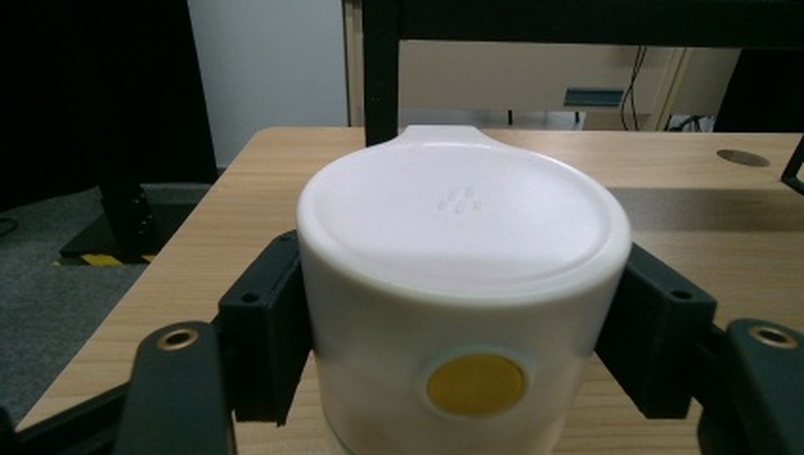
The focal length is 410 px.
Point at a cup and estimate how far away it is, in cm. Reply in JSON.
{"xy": [465, 239], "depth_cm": 6.8}
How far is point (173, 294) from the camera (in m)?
0.269
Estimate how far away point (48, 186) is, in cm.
131.5
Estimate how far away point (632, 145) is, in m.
0.496
